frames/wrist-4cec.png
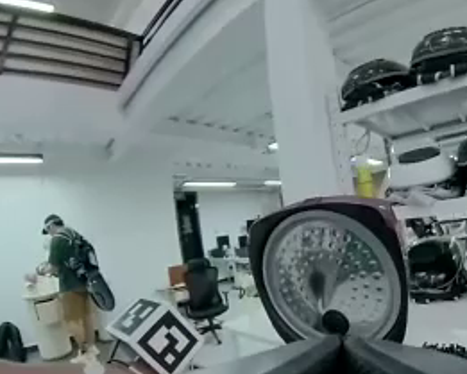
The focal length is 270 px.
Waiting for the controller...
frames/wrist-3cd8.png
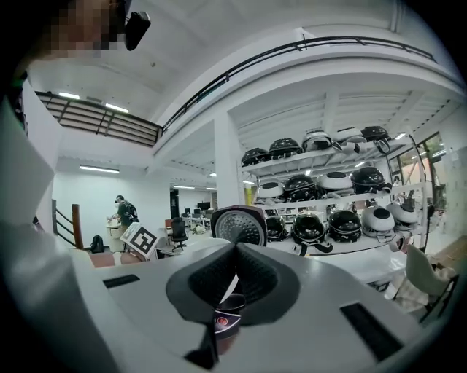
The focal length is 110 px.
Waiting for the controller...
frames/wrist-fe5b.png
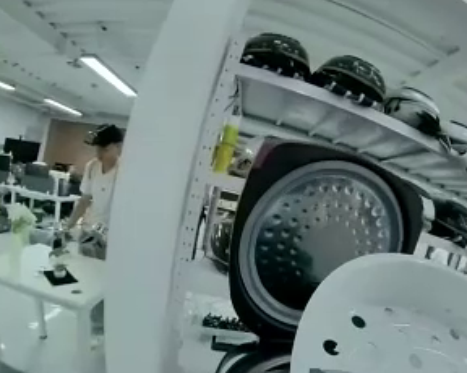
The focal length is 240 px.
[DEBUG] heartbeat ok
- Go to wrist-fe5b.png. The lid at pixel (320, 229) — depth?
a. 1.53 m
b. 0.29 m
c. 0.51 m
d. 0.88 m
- b
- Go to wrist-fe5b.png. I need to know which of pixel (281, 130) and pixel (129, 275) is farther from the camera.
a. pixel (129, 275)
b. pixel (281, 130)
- b
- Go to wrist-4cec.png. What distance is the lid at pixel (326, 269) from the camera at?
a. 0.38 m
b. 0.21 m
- a
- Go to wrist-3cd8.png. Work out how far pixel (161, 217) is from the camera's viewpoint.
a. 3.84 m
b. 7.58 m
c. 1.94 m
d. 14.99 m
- a
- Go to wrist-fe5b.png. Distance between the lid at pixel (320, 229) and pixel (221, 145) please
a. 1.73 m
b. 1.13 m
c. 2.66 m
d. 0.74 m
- d
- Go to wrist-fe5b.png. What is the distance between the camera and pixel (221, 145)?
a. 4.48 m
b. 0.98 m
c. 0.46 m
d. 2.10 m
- b
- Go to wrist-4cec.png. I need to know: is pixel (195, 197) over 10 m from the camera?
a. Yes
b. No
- b
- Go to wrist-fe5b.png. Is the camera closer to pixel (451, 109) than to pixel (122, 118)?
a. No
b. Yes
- b
